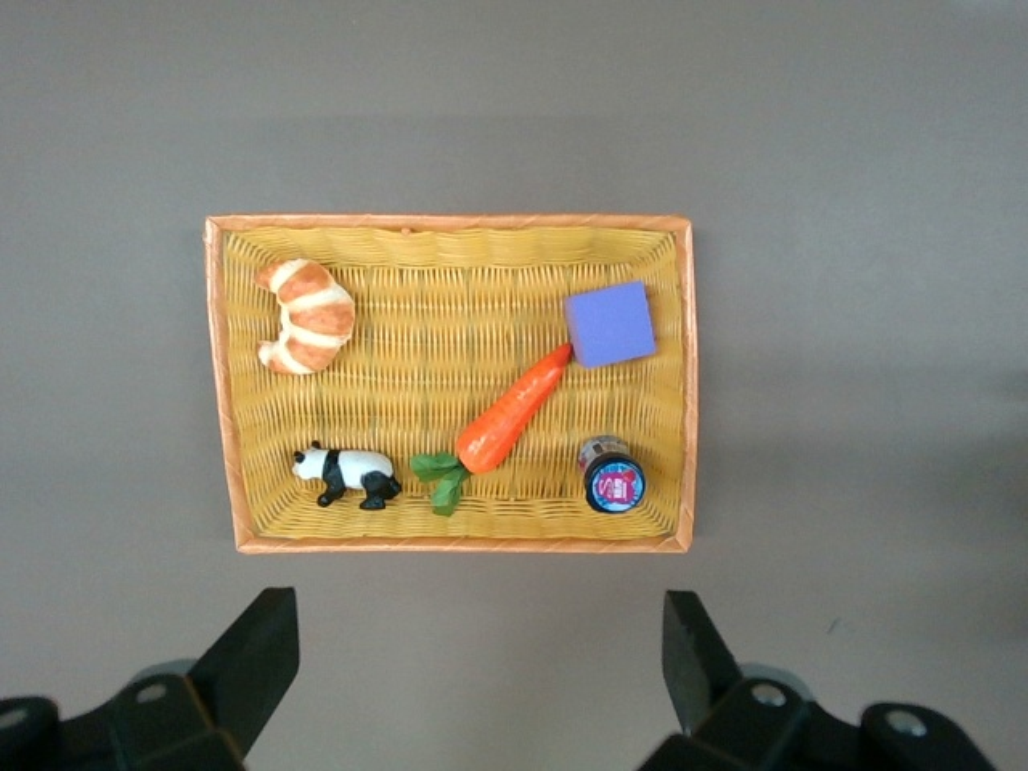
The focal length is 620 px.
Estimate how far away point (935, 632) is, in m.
0.62
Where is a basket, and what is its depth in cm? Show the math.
Pixel: (458, 296)
Opposite edges: (216, 384), (696, 382)
Apparent span = √((696 − 216)² + (384 − 382)²) = 480 px
True span ≈ 40.0 cm
Distance = focal length × true span ÷ apparent span = 620 × 40.0 ÷ 480 = 51.7 cm
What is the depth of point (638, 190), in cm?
56.0
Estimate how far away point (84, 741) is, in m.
0.10
